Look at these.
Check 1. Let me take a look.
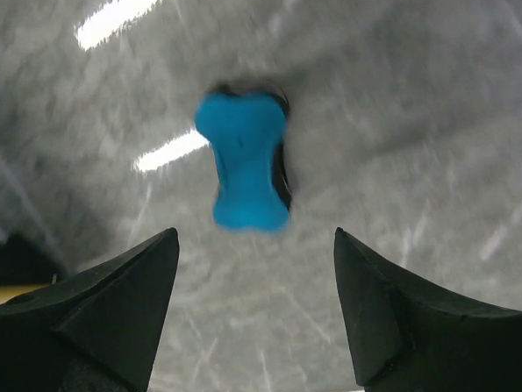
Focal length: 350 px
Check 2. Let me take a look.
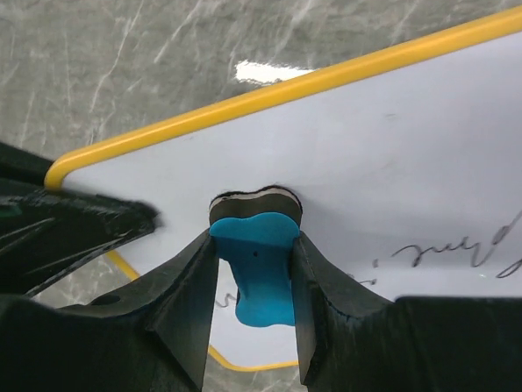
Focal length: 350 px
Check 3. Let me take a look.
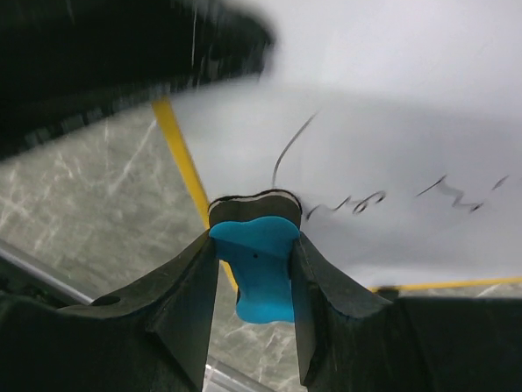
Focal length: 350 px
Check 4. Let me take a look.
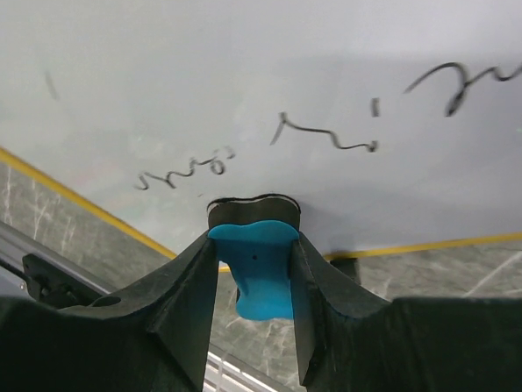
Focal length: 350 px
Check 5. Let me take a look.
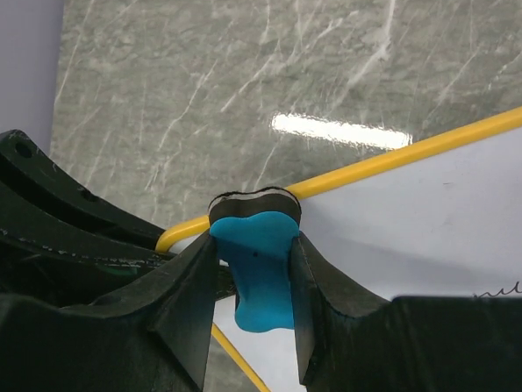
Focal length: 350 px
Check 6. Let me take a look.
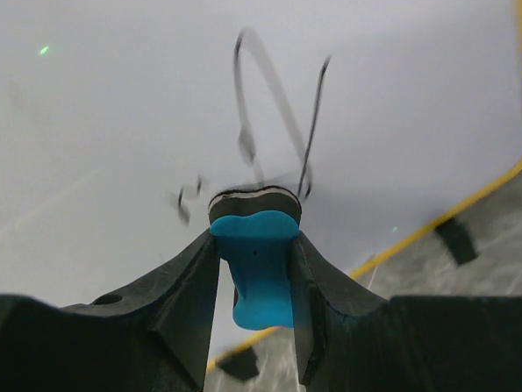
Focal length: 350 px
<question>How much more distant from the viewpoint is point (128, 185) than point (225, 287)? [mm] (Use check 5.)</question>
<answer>293 mm</answer>
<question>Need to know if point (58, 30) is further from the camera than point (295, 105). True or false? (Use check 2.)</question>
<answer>True</answer>
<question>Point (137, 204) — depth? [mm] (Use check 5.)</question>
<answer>454 mm</answer>
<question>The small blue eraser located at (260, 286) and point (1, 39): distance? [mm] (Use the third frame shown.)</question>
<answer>116 mm</answer>
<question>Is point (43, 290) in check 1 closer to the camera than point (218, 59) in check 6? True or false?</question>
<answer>True</answer>
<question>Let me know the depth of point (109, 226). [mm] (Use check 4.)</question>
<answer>356 mm</answer>
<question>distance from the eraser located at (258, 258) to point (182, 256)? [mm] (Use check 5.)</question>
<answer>37 mm</answer>
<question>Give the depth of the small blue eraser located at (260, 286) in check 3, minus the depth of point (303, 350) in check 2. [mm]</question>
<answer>52 mm</answer>
